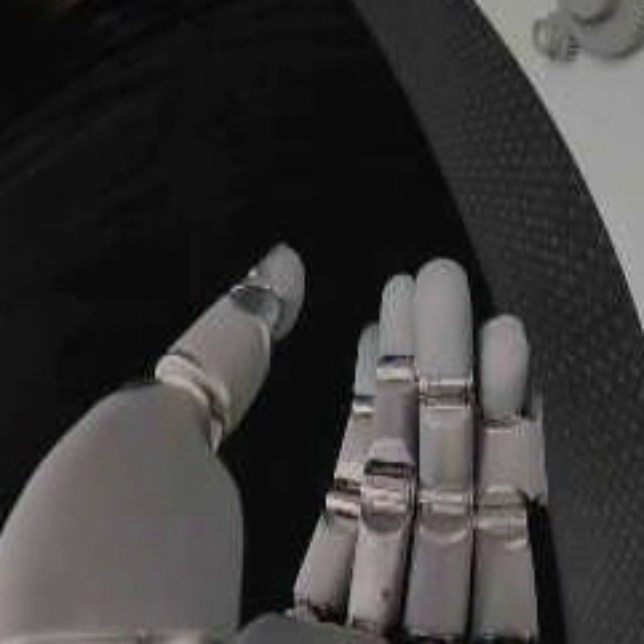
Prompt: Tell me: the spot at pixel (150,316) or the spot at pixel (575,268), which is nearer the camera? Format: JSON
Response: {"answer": "spot at pixel (575,268)"}

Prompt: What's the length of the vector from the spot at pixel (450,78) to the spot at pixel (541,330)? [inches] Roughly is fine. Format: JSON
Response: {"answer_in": 7}

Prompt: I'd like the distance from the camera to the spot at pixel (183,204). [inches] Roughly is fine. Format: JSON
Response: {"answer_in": 31}

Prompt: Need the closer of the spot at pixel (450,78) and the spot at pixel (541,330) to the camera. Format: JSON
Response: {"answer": "spot at pixel (541,330)"}

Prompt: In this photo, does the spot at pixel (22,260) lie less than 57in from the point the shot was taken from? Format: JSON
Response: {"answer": true}

